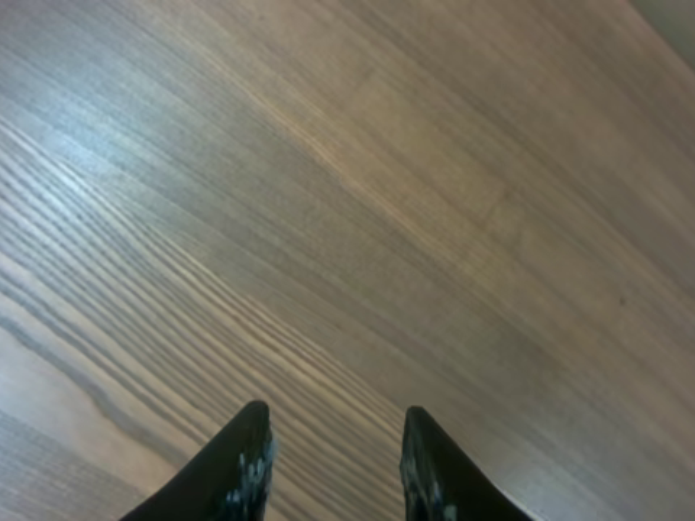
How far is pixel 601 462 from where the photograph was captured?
1.453 feet

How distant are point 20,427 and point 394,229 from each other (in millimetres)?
302

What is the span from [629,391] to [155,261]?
17.83 inches

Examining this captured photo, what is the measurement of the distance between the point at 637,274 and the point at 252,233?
1.283 feet

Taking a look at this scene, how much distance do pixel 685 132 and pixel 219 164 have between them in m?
0.510

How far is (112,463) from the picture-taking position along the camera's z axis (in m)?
0.314

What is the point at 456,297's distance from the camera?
411 millimetres

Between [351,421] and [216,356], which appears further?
[351,421]

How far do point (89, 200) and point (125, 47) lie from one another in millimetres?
118

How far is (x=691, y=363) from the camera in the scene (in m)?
0.492

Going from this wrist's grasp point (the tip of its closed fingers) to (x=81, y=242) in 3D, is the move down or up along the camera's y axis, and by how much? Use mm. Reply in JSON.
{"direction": "up", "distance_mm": 46}

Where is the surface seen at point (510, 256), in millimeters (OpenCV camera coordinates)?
(150, -3, 433)

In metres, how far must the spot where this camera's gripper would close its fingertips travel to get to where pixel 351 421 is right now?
0.290

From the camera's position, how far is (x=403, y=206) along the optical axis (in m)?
0.403

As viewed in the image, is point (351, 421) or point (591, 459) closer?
point (351, 421)

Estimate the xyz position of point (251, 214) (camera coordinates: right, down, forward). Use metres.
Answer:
(-0.074, -0.035, 0.360)

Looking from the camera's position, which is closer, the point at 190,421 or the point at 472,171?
the point at 190,421

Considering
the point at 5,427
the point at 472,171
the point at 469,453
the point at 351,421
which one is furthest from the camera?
the point at 472,171

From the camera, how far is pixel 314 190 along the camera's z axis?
379 mm

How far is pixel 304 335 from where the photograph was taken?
364 millimetres

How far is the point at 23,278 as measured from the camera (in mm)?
308

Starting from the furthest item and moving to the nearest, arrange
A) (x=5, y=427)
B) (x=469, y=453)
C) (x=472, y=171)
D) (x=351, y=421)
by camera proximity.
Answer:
(x=472, y=171)
(x=469, y=453)
(x=351, y=421)
(x=5, y=427)

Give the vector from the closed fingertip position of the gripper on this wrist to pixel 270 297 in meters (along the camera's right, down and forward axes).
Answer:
(-0.057, -0.006, 0.263)

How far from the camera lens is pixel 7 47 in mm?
318

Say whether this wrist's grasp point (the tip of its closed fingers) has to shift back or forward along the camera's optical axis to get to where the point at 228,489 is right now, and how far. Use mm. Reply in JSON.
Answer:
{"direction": "back", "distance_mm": 31}

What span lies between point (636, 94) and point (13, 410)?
63.2cm

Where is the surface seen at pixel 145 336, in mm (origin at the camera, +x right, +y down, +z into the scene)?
(-142, 54, 328)
